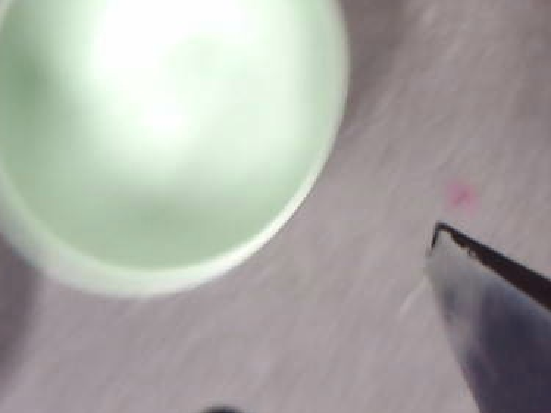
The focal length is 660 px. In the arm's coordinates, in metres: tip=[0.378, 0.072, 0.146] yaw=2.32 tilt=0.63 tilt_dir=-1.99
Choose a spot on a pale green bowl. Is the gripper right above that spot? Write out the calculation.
Pale green bowl: pixel (156, 81)
Where the gripper would land: (303, 245)
Offset right in the picture ≈ -0.061 m
Offset up in the picture ≈ 0.069 m
Picture right, in the arm's axes = (cos(yaw), sin(yaw)) = (cos(2.32), sin(2.32)) = (-0.681, 0.732)
Picture up, in the arm's axes = (-sin(yaw), cos(yaw)) = (-0.732, -0.681)
Move = offset right × picture right + offset up × picture up = -0.061 × (-0.681, 0.732) + 0.069 × (-0.732, -0.681) = (-0.009, -0.092) m
Goal = tip + move = (0.378, 0.072) + (-0.009, -0.092) = (0.369, -0.020) m
Distance to move = √((-0.009)² + (-0.092)²) = 0.092 m
Lined up (within 0.02 m)? 0.092 ≥ 0.02, so no
